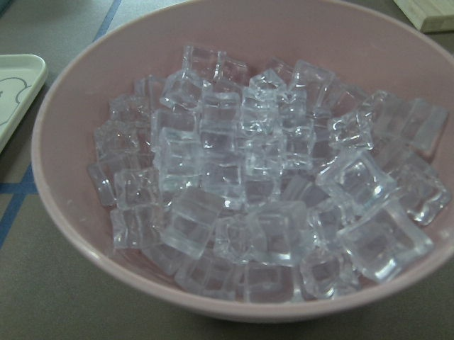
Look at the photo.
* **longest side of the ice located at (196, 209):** 3.0 cm
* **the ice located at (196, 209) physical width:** 2.1 cm
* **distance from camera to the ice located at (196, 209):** 15.7 cm
